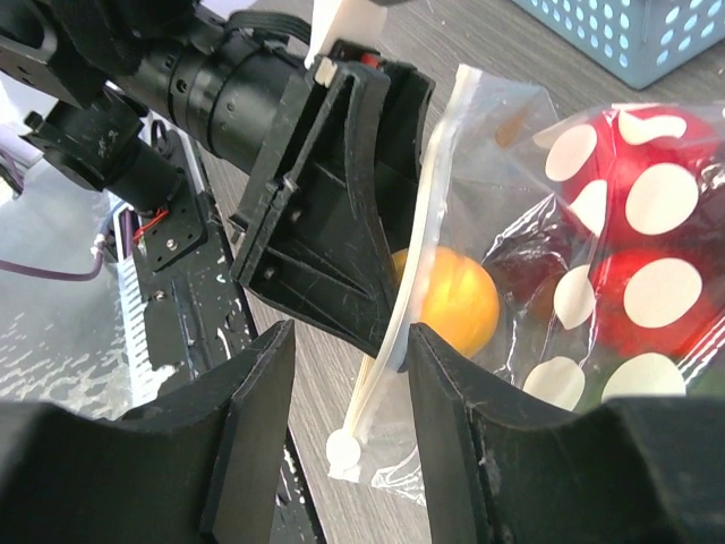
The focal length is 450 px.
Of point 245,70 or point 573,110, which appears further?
point 573,110

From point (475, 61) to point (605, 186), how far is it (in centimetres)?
24.6

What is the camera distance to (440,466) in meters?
0.09

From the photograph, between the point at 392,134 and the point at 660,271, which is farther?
the point at 392,134

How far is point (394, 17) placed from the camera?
460mm

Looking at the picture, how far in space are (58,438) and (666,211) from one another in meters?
0.20

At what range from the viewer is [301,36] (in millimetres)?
182

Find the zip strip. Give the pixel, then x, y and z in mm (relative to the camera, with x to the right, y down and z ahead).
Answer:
(414, 261), at (23, -7, 182)

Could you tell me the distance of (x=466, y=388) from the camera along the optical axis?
3.44 inches

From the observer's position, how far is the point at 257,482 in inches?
3.67

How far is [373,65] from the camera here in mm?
182

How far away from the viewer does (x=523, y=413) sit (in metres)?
0.07

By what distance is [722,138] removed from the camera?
17.2 centimetres

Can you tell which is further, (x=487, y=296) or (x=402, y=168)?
(x=402, y=168)

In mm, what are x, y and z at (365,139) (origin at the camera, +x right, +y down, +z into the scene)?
(3, -48, 156)

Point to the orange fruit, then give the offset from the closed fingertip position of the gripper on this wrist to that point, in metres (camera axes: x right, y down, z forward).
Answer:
(453,299), offset (0.043, -0.008, 0.040)

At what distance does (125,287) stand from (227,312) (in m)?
0.15

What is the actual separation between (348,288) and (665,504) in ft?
0.51

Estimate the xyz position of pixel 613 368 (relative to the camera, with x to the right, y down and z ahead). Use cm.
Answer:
(9.1, 3.2, 15.6)
